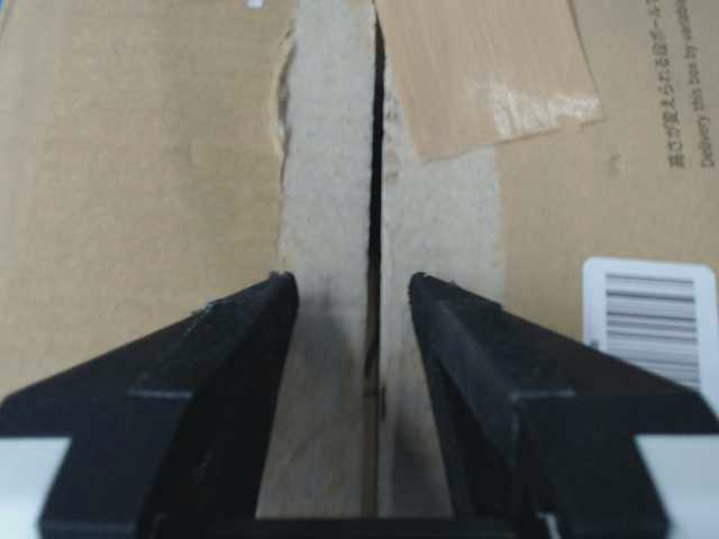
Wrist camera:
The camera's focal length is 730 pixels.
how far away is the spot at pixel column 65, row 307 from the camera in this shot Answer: Around 16.2 cm
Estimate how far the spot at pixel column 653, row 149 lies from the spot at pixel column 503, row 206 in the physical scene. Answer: Around 3.4 cm
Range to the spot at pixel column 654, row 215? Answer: Around 15.4 cm
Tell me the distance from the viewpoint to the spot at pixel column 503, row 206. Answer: Around 17.0 cm
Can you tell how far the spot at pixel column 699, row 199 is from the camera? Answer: Around 15.6 cm
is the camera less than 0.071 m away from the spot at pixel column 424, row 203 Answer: No
